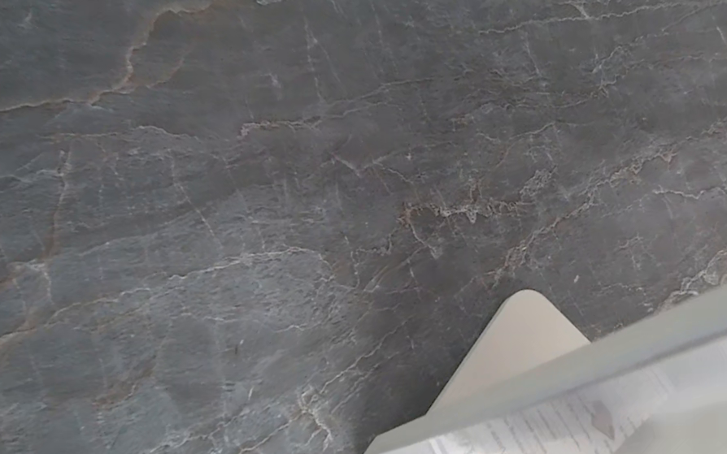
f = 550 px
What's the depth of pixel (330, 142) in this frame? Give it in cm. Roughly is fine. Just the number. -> 27
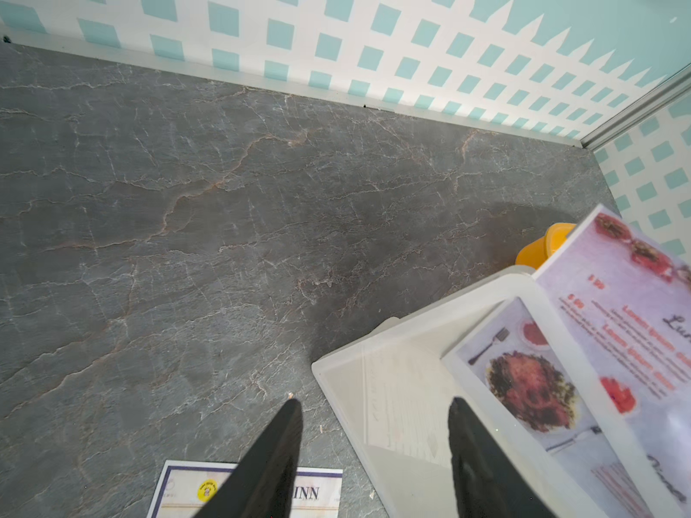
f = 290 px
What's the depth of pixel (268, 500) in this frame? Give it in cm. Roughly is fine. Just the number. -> 7
